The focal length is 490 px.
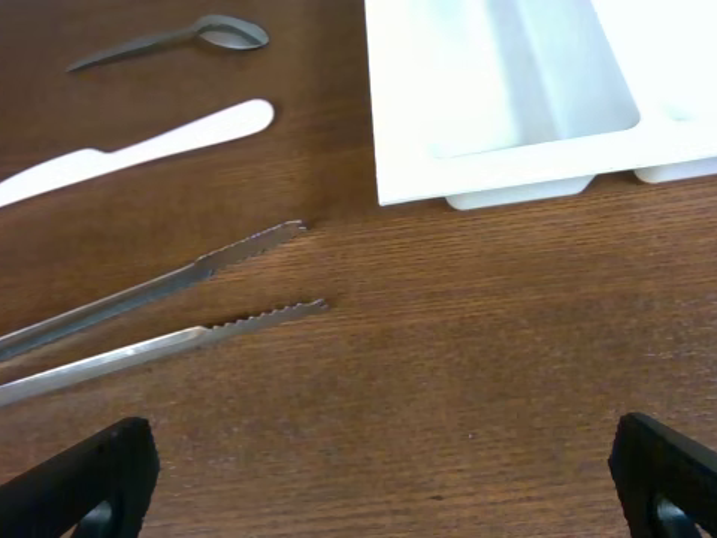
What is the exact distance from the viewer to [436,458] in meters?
0.166

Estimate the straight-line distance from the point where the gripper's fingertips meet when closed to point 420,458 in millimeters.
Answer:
80

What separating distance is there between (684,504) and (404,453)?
10.8 centimetres

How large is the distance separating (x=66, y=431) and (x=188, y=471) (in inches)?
2.33

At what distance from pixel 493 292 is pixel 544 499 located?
0.075 metres

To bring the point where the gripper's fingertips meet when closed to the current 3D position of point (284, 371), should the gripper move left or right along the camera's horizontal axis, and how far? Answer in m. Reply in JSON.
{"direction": "left", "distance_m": 0.034}

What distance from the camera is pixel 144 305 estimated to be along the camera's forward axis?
22.2 centimetres

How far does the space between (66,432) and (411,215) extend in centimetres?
16.8

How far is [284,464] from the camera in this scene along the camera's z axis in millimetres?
176

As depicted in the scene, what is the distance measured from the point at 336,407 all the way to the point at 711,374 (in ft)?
0.434

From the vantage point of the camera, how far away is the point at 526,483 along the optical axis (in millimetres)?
156

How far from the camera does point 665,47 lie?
226mm

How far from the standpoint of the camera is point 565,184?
0.193m

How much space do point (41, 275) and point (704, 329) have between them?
0.289 m

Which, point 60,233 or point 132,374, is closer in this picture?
point 132,374

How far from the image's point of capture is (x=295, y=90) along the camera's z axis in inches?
10.49

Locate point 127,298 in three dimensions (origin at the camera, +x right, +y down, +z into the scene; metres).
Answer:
(-0.104, 0.013, 0.225)

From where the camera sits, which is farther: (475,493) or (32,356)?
(32,356)

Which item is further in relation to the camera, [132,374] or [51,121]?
[51,121]

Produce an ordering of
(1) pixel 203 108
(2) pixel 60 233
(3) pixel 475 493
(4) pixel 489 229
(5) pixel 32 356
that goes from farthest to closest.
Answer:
1. (1) pixel 203 108
2. (2) pixel 60 233
3. (5) pixel 32 356
4. (4) pixel 489 229
5. (3) pixel 475 493

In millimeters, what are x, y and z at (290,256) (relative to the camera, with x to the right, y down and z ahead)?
(-30, -6, 217)

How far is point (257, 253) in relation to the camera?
0.221 meters

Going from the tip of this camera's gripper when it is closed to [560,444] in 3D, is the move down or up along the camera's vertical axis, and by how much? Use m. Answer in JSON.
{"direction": "down", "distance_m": 0.025}

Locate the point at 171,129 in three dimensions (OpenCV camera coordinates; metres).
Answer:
(-0.102, -0.077, 0.272)

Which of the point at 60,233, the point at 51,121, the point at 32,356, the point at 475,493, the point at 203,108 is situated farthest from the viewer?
the point at 51,121

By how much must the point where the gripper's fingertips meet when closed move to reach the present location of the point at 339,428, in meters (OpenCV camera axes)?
(-0.011, 0.024, 0.083)

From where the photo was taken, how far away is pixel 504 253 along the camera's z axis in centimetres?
19.5
